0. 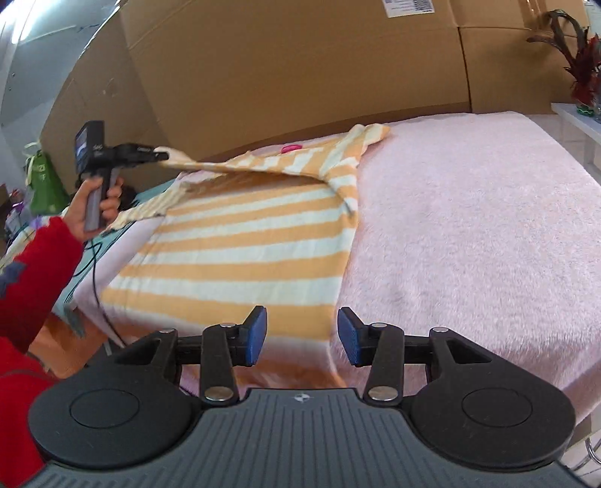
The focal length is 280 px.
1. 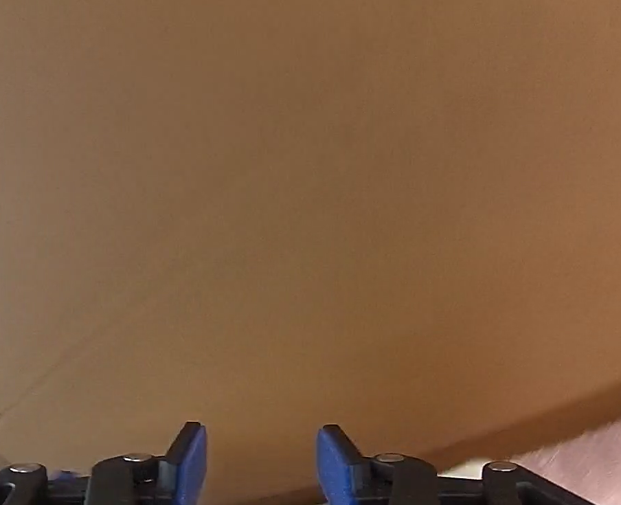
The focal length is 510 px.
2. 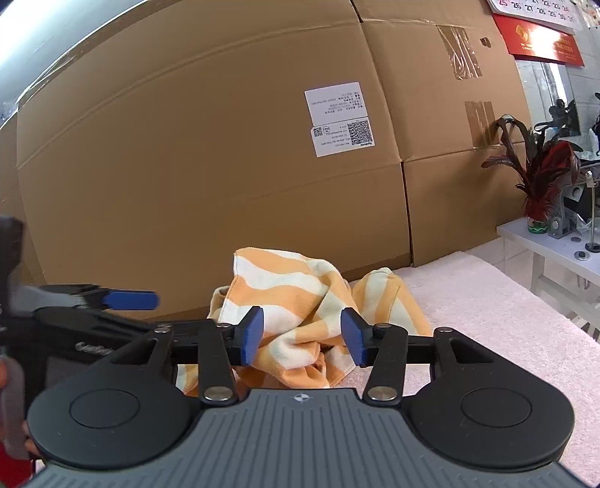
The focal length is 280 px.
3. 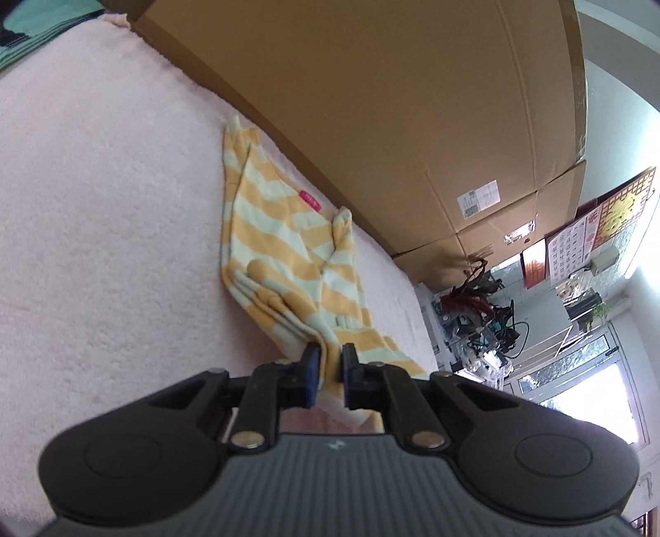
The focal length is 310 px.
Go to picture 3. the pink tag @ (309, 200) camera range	40.8 cm
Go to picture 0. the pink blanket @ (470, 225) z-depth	19.1 cm
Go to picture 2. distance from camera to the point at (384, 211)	38.4 cm
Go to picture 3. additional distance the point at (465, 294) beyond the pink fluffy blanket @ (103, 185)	64.1 cm
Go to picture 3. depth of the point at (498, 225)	65.8 cm
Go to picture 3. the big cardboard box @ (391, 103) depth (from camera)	36.9 cm
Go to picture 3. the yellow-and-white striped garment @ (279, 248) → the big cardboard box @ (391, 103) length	25.8 cm
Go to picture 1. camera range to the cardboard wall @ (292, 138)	15.2 cm
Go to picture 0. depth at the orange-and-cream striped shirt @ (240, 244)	27.9 cm
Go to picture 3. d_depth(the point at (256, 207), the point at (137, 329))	14.1 cm
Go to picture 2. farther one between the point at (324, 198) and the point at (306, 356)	The point at (324, 198)
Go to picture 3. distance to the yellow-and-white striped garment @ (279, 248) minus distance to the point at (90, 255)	15.3 cm
